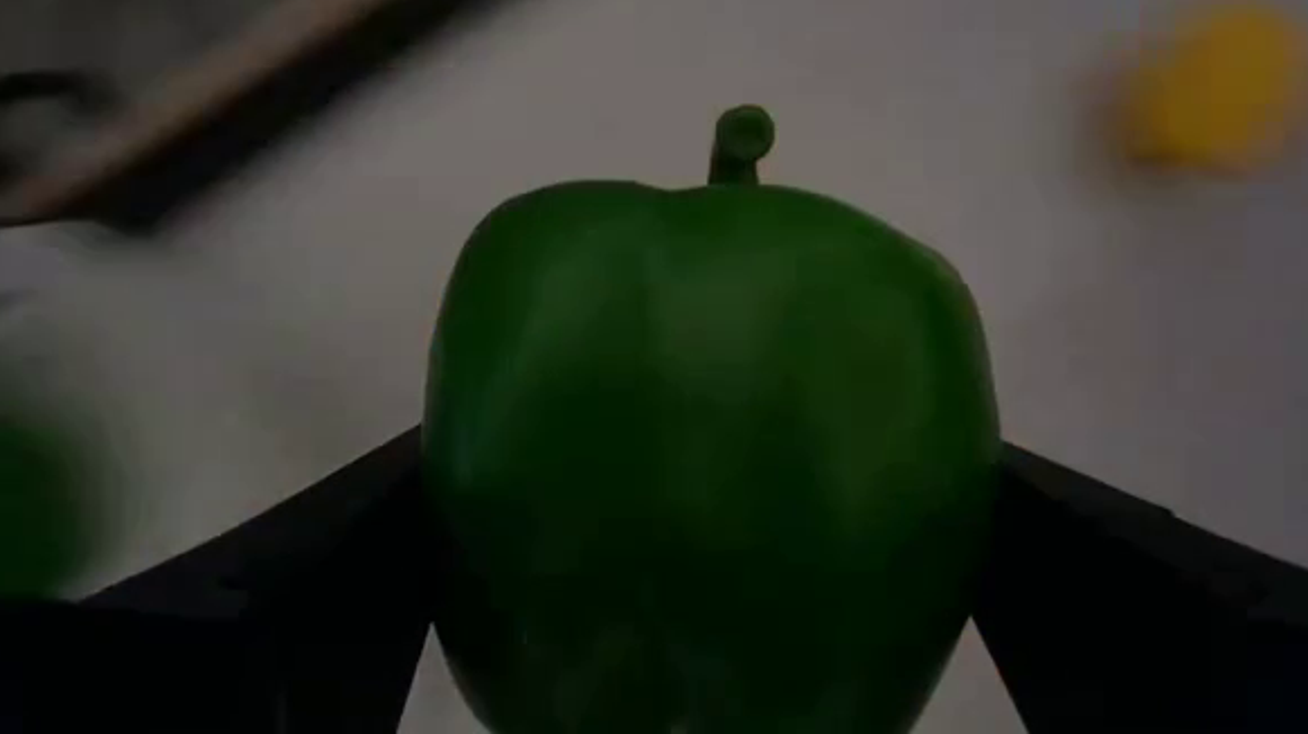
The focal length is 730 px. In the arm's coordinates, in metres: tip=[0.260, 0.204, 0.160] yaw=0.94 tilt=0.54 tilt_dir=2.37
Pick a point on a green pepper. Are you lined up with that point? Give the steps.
Green pepper: at (712, 431)
Where the gripper would land: (707, 463)
Gap right in the picture ≈ -0.006 m
Gap up in the picture ≈ 0.003 m
Picture right, in the arm's axes = (cos(yaw), sin(yaw)) = (cos(0.94), sin(0.94)) = (0.590, 0.808)
Picture up, in the arm's axes = (-sin(yaw), cos(yaw)) = (-0.808, 0.590)
Move = gap right × picture right + gap up × picture up = -0.006 × (0.590, 0.808) + 0.003 × (-0.808, 0.590) = (-0.006, -0.003) m
Goal = tip + move = (0.260, 0.204) + (-0.006, -0.003) = (0.254, 0.201) m
Length of the move = √((-0.006)² + (-0.003)²) = 0.007 m
Lined up (within 0.02 m)? 0.007 < 0.02, so yes
